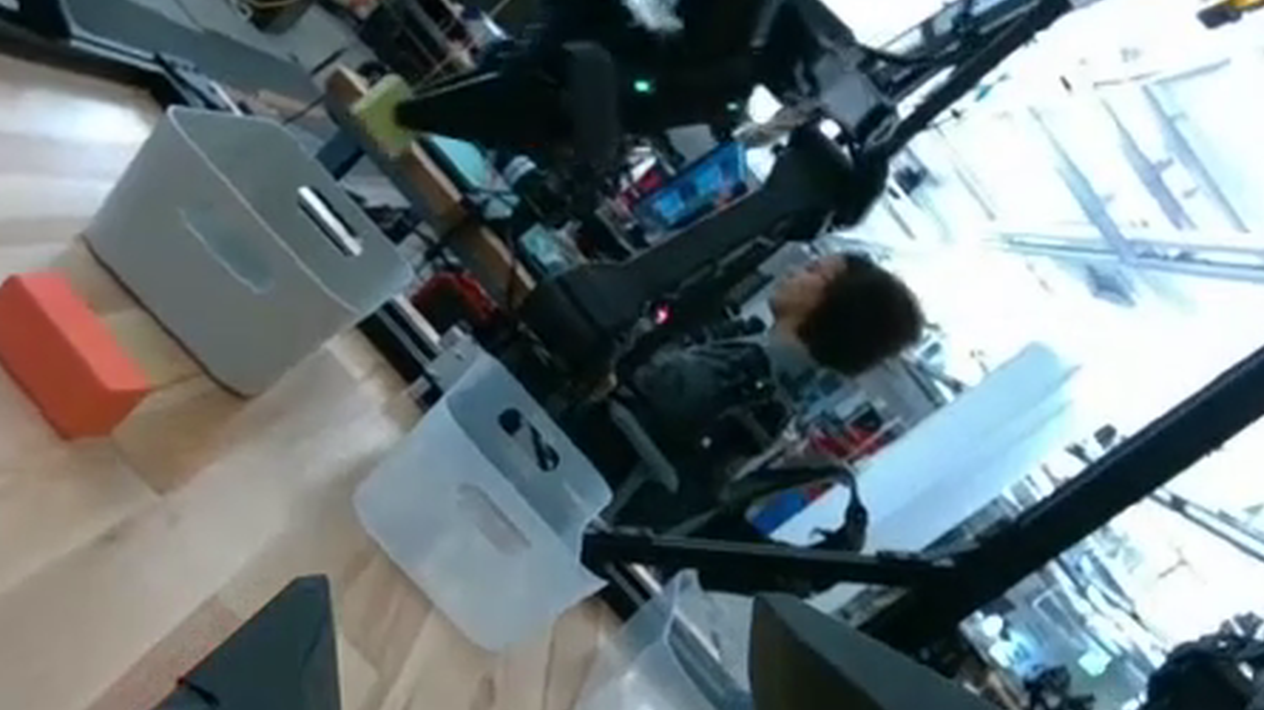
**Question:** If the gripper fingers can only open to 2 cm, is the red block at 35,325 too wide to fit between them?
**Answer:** yes

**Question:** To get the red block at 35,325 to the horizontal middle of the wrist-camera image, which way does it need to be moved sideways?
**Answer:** right

